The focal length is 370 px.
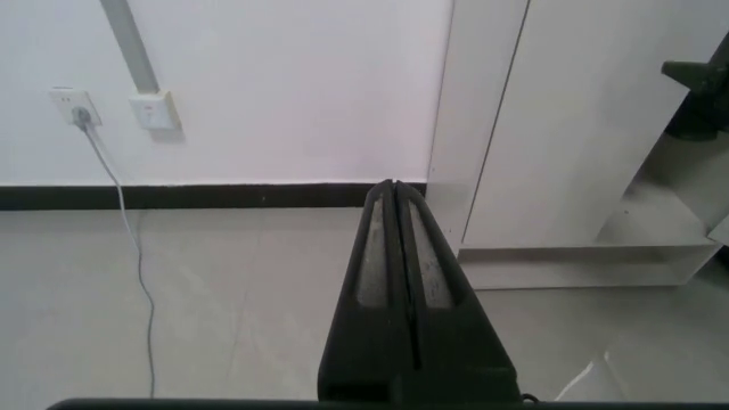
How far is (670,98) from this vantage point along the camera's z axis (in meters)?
0.36

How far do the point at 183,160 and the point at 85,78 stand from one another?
16.3 cm

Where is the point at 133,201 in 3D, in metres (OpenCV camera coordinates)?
(-0.386, -0.014, 0.625)

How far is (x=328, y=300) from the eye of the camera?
547 mm

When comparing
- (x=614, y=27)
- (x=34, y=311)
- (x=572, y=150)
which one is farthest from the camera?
(x=34, y=311)

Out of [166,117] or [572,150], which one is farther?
[166,117]

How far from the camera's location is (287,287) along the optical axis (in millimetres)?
557

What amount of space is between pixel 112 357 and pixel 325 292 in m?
0.29

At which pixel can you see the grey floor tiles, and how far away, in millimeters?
[228, 297], 542 millimeters

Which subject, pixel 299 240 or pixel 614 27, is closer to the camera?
pixel 614 27

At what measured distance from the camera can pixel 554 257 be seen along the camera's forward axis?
583 mm

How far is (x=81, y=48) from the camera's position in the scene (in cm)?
47.9

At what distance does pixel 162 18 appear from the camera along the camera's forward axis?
46.4 centimetres

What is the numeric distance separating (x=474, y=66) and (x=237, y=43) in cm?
30.6

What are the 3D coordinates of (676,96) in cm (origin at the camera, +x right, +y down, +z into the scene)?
(31.0, -11.1, 35.9)

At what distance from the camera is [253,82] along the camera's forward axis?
0.52 meters

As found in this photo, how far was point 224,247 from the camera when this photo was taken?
1.963 feet

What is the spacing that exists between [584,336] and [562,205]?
21.6 cm
